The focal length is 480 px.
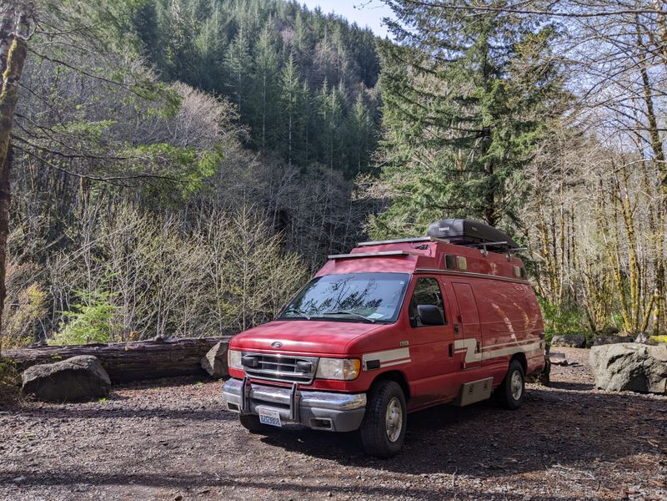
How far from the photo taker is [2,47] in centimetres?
851

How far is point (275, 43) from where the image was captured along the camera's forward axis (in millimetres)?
65688

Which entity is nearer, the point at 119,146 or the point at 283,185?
the point at 119,146

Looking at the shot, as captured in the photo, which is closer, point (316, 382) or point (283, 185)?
point (316, 382)

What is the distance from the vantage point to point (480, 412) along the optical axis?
25.7 feet

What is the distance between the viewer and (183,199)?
1055 cm

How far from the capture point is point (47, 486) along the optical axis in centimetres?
447

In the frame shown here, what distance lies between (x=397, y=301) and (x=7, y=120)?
724 cm

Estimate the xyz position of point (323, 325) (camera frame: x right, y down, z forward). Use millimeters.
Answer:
(-121, 869, 5594)

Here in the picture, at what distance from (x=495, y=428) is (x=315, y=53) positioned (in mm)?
77458

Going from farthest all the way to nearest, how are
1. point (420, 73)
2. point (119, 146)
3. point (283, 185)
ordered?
point (283, 185) → point (420, 73) → point (119, 146)

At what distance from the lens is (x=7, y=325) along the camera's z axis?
14078mm

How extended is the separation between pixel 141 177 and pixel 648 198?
15.8 m

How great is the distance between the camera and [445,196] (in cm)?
1711

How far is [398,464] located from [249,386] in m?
1.85

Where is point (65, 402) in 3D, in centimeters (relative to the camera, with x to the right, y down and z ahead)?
(-440, 249, 789)

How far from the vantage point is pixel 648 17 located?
17.3 ft

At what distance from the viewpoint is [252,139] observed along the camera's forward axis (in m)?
44.0

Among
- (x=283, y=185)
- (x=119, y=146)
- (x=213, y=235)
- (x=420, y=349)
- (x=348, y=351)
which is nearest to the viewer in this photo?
(x=348, y=351)

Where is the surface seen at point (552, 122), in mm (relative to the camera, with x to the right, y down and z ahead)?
(3560, -2082, 7812)

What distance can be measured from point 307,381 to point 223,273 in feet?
63.2

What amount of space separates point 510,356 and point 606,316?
1589 centimetres
